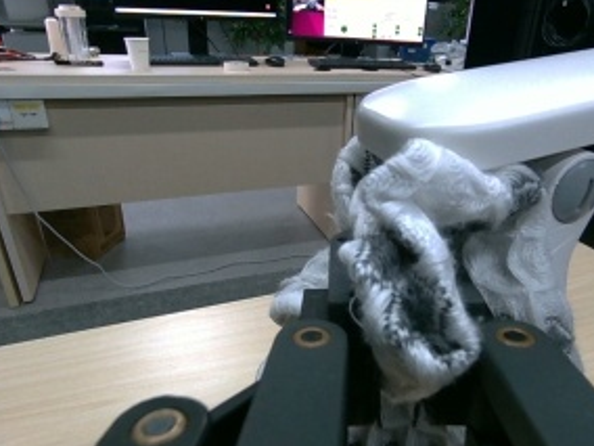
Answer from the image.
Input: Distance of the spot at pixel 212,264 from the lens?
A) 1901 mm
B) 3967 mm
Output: A
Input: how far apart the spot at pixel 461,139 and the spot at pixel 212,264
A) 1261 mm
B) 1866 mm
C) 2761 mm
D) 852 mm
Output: B
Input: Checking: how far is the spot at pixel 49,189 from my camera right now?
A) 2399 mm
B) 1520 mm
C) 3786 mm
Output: B
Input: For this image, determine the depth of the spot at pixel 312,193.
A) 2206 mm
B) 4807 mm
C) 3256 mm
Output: A
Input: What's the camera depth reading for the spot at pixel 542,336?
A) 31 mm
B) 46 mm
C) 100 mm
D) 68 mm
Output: D
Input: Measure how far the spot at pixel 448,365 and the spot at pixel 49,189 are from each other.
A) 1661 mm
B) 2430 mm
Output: A
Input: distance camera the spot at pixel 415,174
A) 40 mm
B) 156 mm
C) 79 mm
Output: C
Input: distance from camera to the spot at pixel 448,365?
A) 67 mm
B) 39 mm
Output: A
